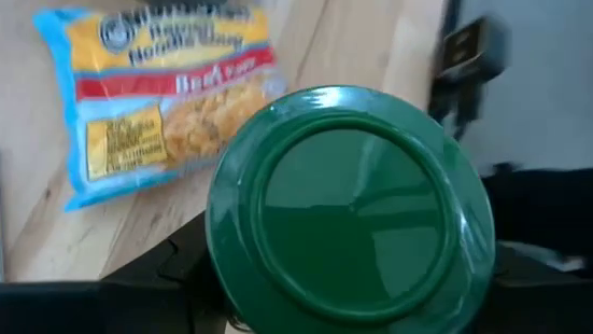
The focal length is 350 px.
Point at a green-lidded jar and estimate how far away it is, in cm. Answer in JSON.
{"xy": [349, 205], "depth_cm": 5.9}
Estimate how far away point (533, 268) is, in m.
0.06
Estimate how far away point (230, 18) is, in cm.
21.4
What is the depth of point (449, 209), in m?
0.06
